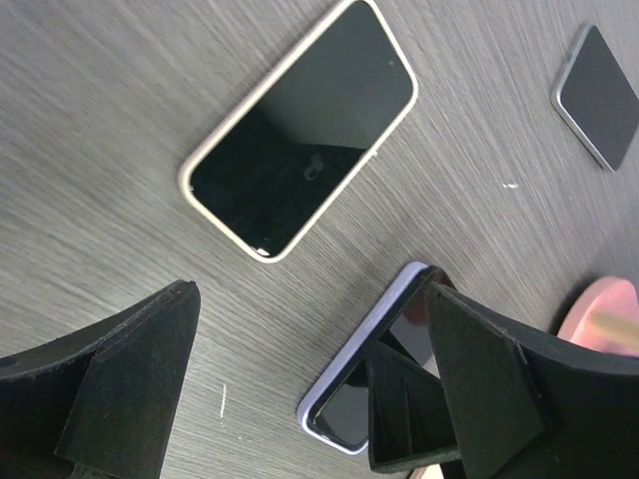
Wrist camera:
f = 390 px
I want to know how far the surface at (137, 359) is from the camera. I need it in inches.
3.8 in

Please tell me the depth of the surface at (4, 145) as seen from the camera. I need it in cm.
15.8 cm

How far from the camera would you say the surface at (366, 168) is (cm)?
25.8 cm

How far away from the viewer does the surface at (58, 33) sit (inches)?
6.2 in

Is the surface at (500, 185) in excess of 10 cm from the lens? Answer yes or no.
Yes

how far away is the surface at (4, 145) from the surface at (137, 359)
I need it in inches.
4.9 in

